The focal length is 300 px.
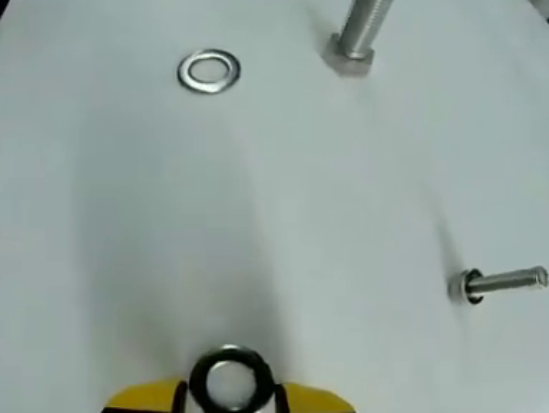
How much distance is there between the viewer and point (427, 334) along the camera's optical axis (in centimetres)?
13.2

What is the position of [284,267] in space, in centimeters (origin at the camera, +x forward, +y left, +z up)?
(13.1, -0.5, -2.6)

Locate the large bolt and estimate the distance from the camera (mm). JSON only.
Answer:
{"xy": [361, 25], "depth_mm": 144}

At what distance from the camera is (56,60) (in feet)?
0.508

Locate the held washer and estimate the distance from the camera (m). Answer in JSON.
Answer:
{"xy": [232, 383], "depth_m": 0.111}

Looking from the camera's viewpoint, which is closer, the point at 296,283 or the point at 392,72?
the point at 296,283

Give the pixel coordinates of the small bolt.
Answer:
[500, 284]

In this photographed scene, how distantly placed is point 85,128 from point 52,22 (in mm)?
142

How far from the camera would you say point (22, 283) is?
10.8 cm

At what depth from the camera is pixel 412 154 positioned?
16.4 cm

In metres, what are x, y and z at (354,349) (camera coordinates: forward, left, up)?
(0.124, -0.039, -0.062)

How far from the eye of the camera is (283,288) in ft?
0.420

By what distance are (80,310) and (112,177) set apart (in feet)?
0.216

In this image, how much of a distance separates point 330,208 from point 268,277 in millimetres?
44

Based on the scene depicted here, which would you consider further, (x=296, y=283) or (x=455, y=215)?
(x=455, y=215)

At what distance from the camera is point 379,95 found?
174 mm

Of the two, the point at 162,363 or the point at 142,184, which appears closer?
the point at 162,363

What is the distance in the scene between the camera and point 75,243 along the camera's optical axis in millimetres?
119

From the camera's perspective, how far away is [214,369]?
0.367 feet

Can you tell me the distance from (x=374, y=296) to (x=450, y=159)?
4.06 inches
